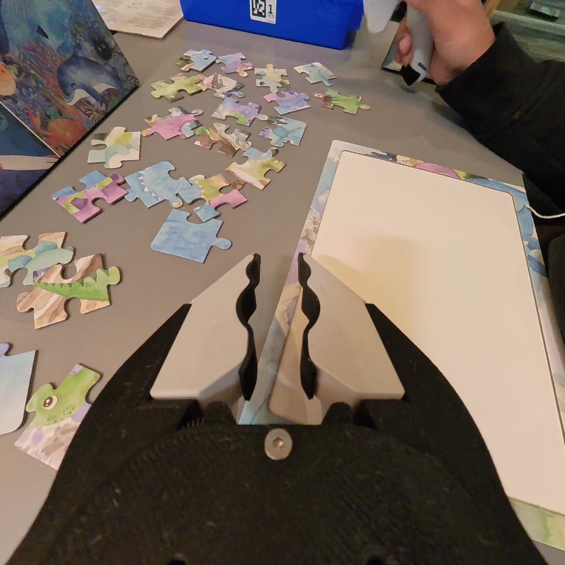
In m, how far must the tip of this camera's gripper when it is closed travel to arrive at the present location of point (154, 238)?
0.118

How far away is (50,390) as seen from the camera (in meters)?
0.143

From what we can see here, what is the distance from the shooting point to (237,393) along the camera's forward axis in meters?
0.071

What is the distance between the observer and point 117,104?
275 mm

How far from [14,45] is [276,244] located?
0.872 feet

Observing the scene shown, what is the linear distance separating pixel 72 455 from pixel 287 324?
0.430 ft

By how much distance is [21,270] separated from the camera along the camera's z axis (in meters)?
0.177

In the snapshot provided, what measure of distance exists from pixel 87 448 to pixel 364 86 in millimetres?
452

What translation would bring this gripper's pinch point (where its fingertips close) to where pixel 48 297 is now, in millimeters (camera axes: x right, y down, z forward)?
(-165, 25, 15)

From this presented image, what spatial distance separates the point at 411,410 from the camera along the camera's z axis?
2.38 inches

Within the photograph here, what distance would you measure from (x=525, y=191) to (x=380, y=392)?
13.02 inches

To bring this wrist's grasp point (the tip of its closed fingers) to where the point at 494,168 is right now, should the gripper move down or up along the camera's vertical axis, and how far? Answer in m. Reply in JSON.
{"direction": "up", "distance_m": 0.116}

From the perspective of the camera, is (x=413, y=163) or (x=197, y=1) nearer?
(x=413, y=163)

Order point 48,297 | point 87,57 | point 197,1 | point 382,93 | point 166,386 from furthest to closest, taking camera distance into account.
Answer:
point 197,1, point 382,93, point 87,57, point 48,297, point 166,386

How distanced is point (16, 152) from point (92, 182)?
5.5 cm

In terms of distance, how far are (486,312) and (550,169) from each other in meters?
0.208

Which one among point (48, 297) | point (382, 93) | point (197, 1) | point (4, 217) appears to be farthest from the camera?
point (197, 1)

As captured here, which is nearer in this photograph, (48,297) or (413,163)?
(48,297)

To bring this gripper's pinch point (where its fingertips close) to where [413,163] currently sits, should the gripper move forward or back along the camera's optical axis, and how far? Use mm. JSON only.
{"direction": "forward", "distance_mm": 113}

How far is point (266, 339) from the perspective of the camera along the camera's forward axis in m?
0.167

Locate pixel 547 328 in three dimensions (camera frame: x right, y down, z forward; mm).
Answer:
(207, 36, 185)

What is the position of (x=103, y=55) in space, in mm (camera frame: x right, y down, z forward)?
(-191, -242, 253)

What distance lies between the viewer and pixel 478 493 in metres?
0.047

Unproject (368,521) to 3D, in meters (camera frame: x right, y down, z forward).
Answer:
(0.015, 0.041, 0.040)

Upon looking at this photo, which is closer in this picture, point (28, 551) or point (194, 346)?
point (28, 551)

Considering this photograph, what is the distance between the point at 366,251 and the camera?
0.207 meters

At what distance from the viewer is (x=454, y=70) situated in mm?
272
